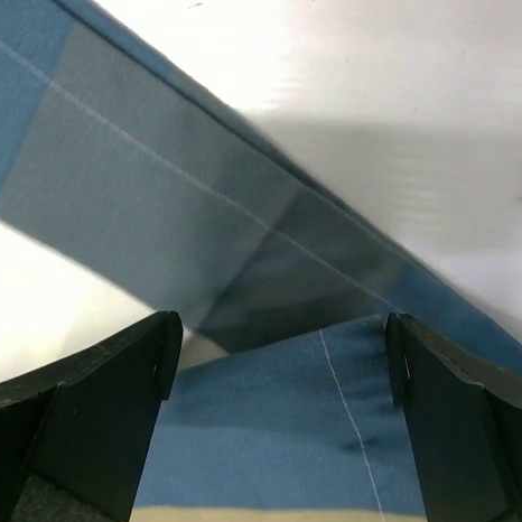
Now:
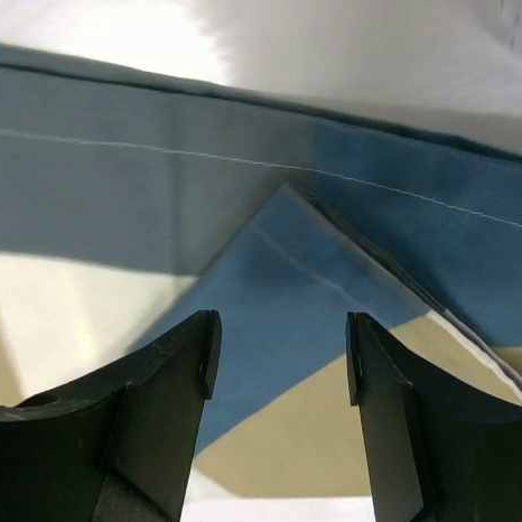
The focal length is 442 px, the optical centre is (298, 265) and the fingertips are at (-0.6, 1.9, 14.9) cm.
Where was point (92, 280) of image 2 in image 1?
[104, 299]
